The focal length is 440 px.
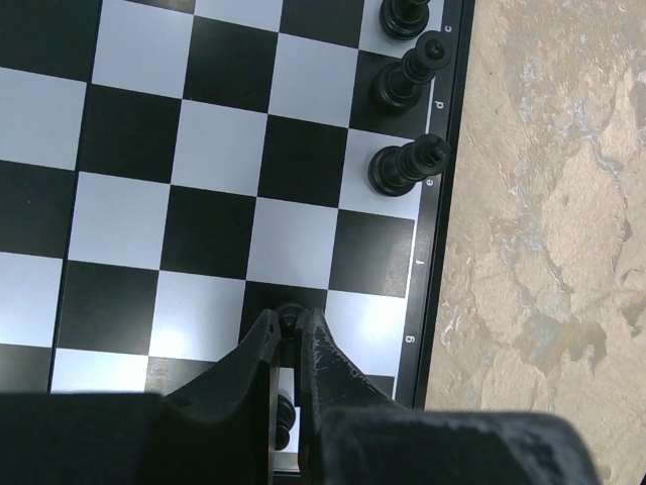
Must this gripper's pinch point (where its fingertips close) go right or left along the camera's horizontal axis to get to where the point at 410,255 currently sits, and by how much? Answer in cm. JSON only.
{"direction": "right", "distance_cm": 4.4}

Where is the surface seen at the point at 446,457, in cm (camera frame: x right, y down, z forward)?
(0.9, 1.6, 3.1)

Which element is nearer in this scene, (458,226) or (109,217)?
(109,217)

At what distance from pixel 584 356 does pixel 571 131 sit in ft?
0.352

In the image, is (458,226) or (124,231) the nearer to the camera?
(124,231)

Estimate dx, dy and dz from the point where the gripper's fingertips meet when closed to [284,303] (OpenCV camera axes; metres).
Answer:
(-0.006, -0.003, 0.017)

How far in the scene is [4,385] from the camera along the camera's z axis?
14.8 cm

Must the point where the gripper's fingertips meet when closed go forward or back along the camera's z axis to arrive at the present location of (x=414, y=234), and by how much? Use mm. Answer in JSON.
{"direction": "forward", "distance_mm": 26}

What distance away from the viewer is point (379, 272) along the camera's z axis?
0.562ft

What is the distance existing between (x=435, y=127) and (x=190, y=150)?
0.316ft

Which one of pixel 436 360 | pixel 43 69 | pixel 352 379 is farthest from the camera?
pixel 436 360

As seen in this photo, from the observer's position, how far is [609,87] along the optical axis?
20.9 centimetres

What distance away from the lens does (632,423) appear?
0.696ft

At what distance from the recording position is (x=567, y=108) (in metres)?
0.205

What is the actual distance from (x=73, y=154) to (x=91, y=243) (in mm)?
32

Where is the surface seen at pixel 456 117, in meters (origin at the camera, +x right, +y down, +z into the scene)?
(0.054, -0.051, 0.177)

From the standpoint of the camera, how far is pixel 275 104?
164 mm

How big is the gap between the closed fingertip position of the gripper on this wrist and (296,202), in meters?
0.045

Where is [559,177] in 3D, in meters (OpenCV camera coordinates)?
(0.112, -0.031, 0.205)

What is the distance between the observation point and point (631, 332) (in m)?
0.212

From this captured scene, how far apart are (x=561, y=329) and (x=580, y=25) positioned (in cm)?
14.5

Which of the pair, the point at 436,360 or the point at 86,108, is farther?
the point at 436,360

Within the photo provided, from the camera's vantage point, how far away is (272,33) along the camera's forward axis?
164 millimetres

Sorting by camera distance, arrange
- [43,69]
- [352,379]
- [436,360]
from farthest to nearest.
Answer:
[436,360] > [43,69] > [352,379]

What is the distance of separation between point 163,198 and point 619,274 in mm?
212

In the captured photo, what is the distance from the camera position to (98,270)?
0.153 metres

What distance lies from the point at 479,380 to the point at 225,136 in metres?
0.153
